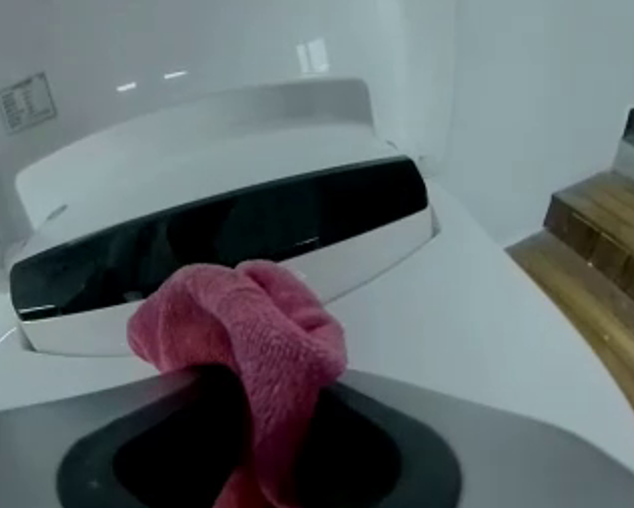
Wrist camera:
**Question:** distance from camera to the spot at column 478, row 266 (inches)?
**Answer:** 8.0 inches

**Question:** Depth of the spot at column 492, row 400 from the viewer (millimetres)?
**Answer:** 158 millimetres

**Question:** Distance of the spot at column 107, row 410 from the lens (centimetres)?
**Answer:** 6.1 centimetres

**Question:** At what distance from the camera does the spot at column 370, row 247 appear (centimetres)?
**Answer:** 19.8 centimetres

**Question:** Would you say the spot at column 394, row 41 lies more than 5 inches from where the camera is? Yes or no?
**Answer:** Yes

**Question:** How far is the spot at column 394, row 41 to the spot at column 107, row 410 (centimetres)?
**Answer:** 28.8 centimetres

